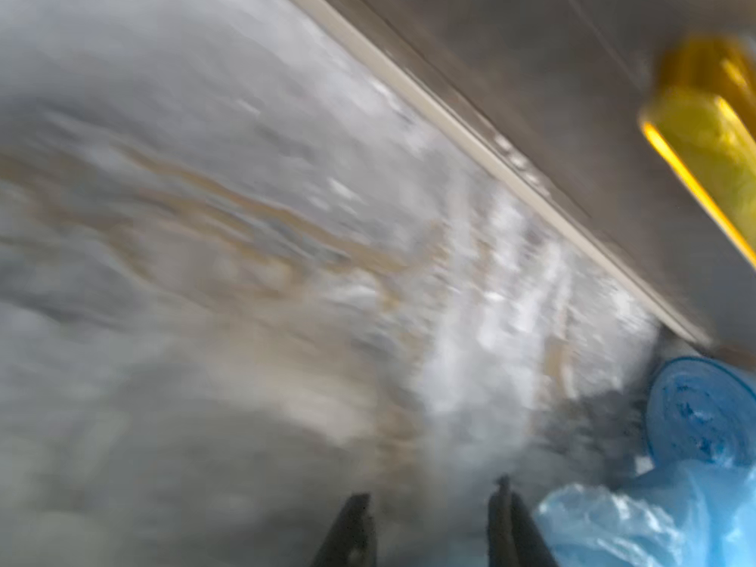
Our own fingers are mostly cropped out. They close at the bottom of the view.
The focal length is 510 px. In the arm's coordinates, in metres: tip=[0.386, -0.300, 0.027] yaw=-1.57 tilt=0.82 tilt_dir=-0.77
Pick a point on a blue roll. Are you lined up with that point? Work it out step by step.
Blue roll: at (727, 419)
Where the gripper would land if it went straight down: (398, 499)
Gap right in the image ~ 0.088 m
Gap up in the image ~ 0.007 m
Image right, in the arm's axes = (cos(yaw), sin(yaw)) = (cos(-1.57), sin(-1.57)) = (0.001, -1.000)
Image up, in the arm's axes = (-sin(yaw), cos(yaw)) = (1.000, 0.001)
Move = gap right * image right + gap up * image up = 0.088 * (0.001, -1.000) + 0.007 * (1.000, 0.001) = (0.007, -0.088) m
New position = tip + move = (0.386, -0.300) + (0.007, -0.088) = (0.393, -0.388) m
Distance to move = sqrt(0.007**2 + (-0.088)**2) = 0.088 m
Lined up (within 0.02 m)? 0.088 >= 0.02, so no
